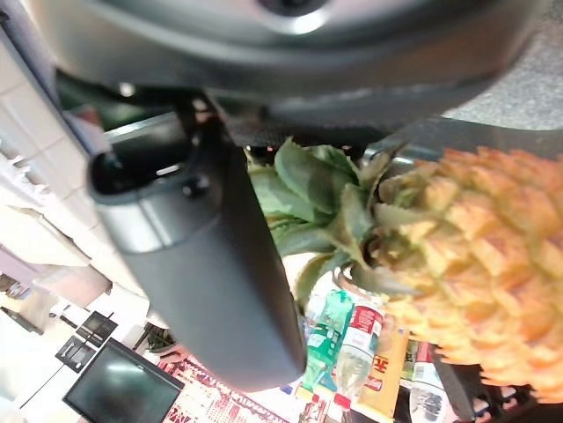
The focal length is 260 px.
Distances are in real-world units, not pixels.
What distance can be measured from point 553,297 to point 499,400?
0.287 feet

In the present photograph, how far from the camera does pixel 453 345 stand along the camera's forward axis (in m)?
0.116

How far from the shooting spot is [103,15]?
0.128ft

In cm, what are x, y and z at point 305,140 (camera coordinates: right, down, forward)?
(0.9, -2.6, 8.6)

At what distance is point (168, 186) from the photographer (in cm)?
4.8

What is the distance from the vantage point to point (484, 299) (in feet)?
0.331

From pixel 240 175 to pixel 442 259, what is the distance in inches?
3.58

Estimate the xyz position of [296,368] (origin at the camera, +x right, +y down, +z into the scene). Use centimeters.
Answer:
(0.6, 4.7, 8.3)

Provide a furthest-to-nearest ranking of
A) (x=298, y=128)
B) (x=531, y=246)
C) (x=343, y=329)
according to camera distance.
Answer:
1. (x=343, y=329)
2. (x=531, y=246)
3. (x=298, y=128)

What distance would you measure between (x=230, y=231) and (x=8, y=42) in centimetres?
138.6

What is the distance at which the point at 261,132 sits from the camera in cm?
6.9

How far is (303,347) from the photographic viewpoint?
0.289 ft

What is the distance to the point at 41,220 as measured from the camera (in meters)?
1.087

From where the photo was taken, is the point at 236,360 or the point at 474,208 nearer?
the point at 236,360

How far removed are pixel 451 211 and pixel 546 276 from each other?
39 mm

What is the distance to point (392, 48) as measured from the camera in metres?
0.044

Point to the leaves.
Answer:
(318, 215)

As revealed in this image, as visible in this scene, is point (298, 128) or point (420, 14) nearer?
point (420, 14)
